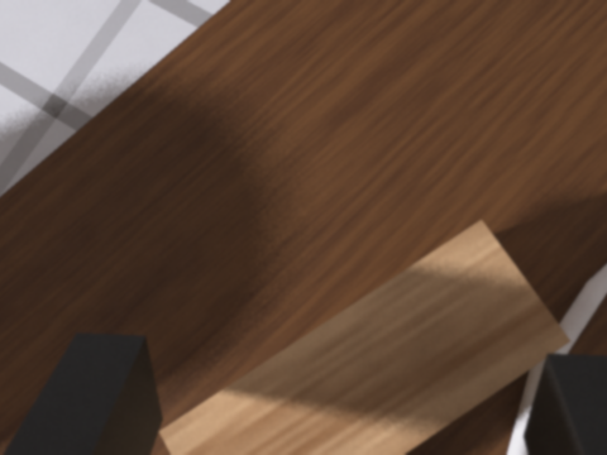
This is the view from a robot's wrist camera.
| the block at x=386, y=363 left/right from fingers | right: 9mm |
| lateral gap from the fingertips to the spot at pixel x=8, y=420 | left: 92mm |
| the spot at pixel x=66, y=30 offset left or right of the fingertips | left: 91mm |
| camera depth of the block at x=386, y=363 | 124mm |
